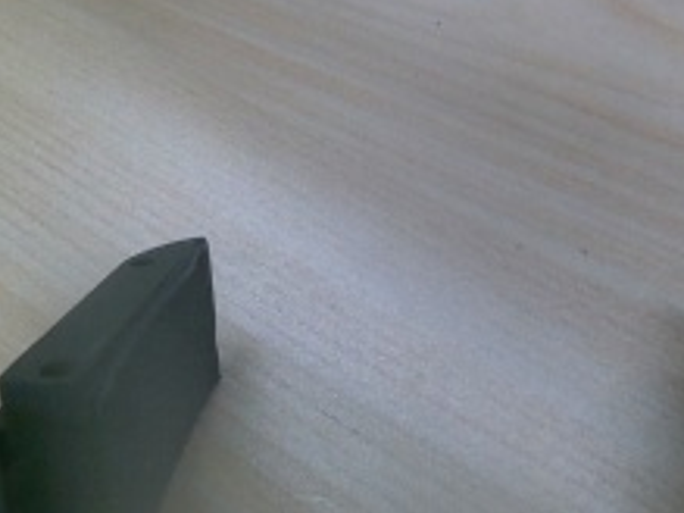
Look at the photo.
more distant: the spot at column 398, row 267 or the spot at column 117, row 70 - The spot at column 117, row 70.
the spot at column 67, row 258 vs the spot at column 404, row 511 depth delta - 1 in.
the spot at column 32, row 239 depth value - 5 in.
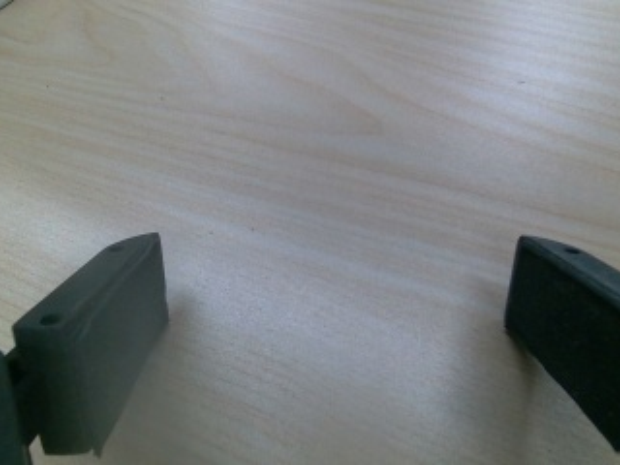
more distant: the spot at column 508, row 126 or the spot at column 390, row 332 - The spot at column 508, row 126.
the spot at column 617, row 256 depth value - 4 in.
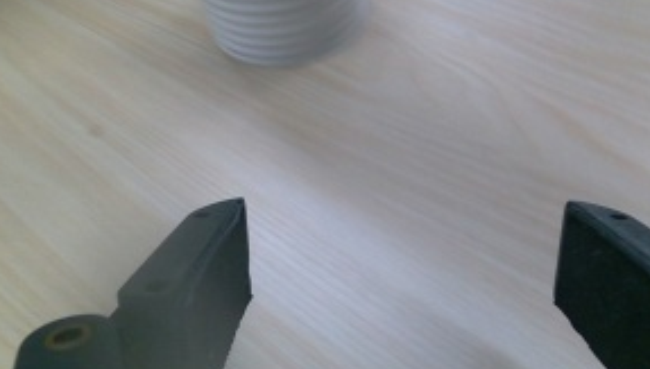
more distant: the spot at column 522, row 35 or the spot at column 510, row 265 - The spot at column 522, row 35.
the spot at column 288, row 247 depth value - 6 in.
